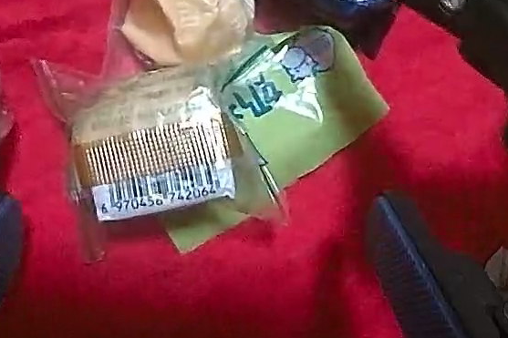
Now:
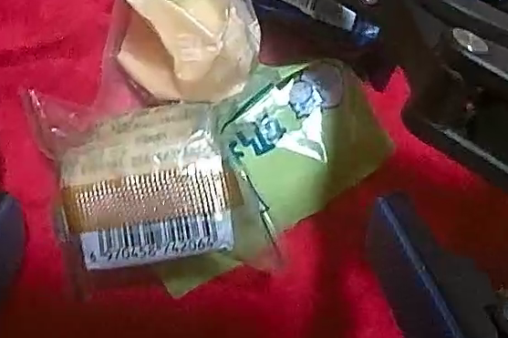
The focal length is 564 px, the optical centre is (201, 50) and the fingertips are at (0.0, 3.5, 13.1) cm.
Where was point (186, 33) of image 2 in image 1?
[185, 2]
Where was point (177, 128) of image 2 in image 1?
[178, 85]
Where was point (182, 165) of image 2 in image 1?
[185, 118]
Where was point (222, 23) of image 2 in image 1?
out of view
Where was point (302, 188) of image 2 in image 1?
[299, 146]
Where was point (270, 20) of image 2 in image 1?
out of view
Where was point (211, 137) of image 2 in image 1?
[210, 93]
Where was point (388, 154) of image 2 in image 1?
[381, 115]
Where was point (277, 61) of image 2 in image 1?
[271, 28]
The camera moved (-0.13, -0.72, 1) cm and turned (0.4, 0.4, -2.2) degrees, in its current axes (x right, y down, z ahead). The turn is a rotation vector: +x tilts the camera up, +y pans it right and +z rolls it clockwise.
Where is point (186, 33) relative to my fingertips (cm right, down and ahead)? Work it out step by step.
Same point in image 1: (185, 2)
Lens distortion: small
Without the rotation = (185, 2) rotated by (-0.4, -0.4, 2.2) degrees = (183, 5)
Shift in y = 5 - 33 = -28 px
Pixels from centre = 5 - 50 = -45 px
Depth = (focal length * move down - pixels from centre * move ahead) / shift = (564 * (-0.72) - (-45) * 1) / (-28) = (-406.08 - (-45)) / (-28) = -361.08 / (-28) = 12.9 cm
Right of the camera = (x - centre x) * depth / focal length = (186 - 201) * 12.9 / 564 = -0.3 cm
Down from the camera = (y - centre y) * depth / focal length = (33 - 50) * 12.9 / 564 = -0.4 cm
Offset = (right, down, depth) - fingertips = (-0.3, -0.4, 12.9) - (0.0, 3.5, 13.1) = (-0.3, -3.9, -0.2) cm
Between the fingers? no
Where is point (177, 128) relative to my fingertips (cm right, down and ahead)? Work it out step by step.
Same point in image 1: (178, 85)
Lens distortion: small
Without the rotation = (178, 85) rotated by (-0.4, -0.4, 2.2) degrees = (173, 88)
Shift in y = 88 - 128 = -40 px
Pixels from centre = 88 - 50 = 38 px
Depth = (focal length * move down - pixels from centre * move ahead) / shift = (564 * (-0.72) - 38 * 1) / (-40) = (-406.08 - 38) / (-40) = -444.08 / (-40) = 11.1 cm
Right of the camera = (x - centre x) * depth / focal length = (177 - 201) * 11.1 / 564 = -0.5 cm
Down from the camera = (y - centre y) * depth / focal length = (128 - 50) * 11.1 / 564 = 1.5 cm
Offset = (right, down, depth) - fingertips = (-0.5, 1.5, 11.1) - (0.0, 3.5, 13.1) = (-0.5, -2.0, -2.0) cm
Between the fingers? no
